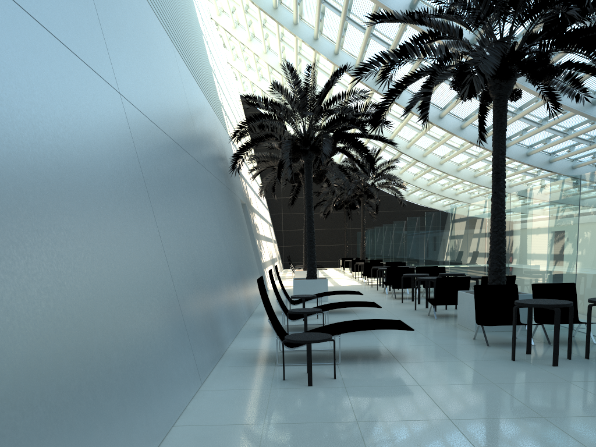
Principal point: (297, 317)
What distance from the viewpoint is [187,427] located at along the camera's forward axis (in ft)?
14.6

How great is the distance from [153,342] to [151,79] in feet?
15.1

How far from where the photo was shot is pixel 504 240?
30.1 feet

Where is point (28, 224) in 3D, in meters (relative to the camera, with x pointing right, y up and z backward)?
(-1.52, 0.53, -2.86)

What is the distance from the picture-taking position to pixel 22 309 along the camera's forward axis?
8.53ft

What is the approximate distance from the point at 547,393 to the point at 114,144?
4935 mm

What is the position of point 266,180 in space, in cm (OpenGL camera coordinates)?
(-122, 541, -1991)

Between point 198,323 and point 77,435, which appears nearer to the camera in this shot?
point 77,435

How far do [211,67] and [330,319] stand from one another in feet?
40.2

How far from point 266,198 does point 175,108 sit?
30.8 metres

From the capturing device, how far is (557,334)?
6248mm

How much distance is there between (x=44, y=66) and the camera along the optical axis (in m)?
3.62

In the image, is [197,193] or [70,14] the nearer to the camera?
[70,14]

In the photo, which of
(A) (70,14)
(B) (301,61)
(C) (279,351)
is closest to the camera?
(A) (70,14)

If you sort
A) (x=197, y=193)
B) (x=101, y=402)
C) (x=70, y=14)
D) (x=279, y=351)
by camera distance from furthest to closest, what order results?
(x=197, y=193) → (x=279, y=351) → (x=70, y=14) → (x=101, y=402)

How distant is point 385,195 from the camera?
38831 millimetres

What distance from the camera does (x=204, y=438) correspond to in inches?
164

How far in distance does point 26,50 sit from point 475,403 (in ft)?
15.3

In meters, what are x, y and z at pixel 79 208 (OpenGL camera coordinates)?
(-1.56, 0.78, -3.62)

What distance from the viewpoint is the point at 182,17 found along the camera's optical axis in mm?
13033

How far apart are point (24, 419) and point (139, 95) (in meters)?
5.08

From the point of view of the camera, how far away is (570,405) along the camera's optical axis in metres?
4.79

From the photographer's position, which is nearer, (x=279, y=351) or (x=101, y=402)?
(x=101, y=402)
